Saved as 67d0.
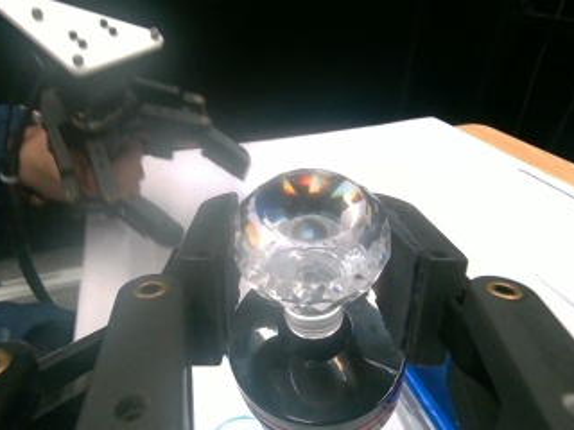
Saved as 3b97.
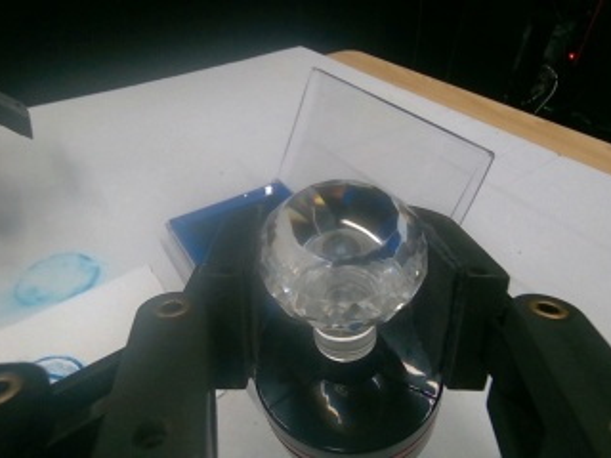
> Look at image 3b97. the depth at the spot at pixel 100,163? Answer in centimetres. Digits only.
35.8
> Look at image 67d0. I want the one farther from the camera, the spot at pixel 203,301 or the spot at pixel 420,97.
spot at pixel 420,97
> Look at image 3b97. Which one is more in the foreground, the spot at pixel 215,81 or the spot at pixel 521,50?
spot at pixel 215,81
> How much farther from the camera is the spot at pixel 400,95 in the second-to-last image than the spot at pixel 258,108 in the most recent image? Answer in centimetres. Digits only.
99.5
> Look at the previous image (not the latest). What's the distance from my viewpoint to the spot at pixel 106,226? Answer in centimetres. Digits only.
34.8
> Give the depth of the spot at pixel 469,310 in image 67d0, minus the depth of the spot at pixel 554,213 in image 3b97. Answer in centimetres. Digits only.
-22.9
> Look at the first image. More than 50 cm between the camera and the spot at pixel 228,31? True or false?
true
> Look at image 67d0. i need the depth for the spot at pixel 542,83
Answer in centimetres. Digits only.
128.3
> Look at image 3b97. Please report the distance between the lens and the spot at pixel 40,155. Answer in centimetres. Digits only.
36.7
